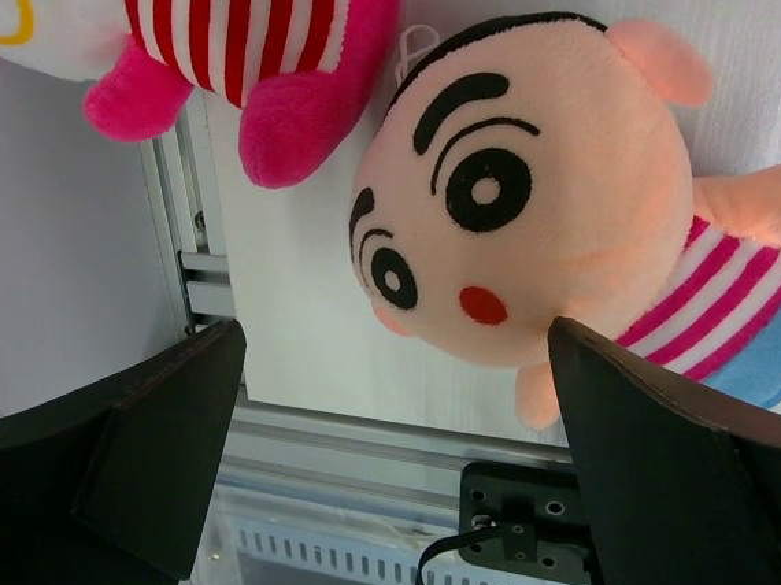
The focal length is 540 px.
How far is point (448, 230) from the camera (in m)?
0.144
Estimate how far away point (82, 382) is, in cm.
30.2
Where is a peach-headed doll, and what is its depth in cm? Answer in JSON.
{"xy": [535, 210], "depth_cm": 13.3}
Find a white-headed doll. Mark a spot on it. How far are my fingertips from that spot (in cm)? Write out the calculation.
Where the fingertips would meet: pixel (394, 332), depth: about 14.9 cm
White-headed doll: pixel (219, 17), depth: about 17.3 cm
Forward = object depth - fingertip depth = 17.3 - 14.9 = 2.4 cm
Right of the fingertips: about -5.6 cm
Down from the fingertips: about -9.9 cm
Distance = sqrt(forward^2 + right^2 + down^2) = sqrt(2.4^2 + (-5.6)^2 + (-9.9)^2) = 11.6 cm
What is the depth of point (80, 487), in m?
0.075
